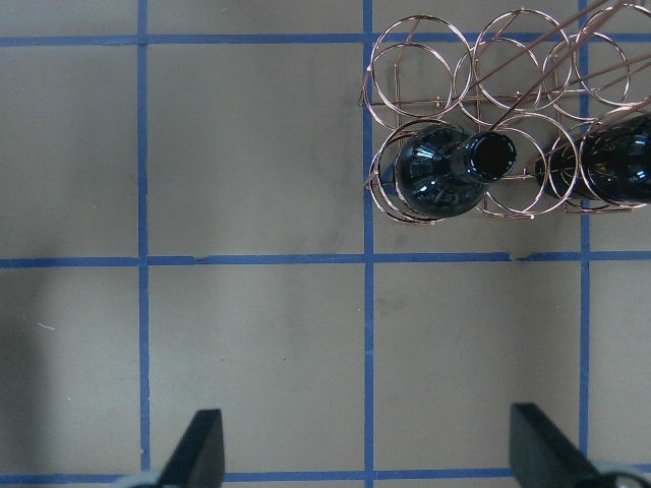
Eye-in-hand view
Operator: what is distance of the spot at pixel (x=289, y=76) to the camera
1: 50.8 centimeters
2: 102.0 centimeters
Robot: 1
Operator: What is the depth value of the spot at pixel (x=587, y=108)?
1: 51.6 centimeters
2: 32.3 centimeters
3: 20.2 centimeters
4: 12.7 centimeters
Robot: 1
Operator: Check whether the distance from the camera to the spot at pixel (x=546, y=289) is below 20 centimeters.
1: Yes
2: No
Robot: 2
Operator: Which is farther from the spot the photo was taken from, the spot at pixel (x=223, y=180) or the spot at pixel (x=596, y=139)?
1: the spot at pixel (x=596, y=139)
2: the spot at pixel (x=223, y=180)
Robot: 2
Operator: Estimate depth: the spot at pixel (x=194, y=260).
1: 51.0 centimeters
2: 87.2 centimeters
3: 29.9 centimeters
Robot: 1
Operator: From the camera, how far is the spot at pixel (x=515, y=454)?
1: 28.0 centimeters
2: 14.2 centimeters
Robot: 2
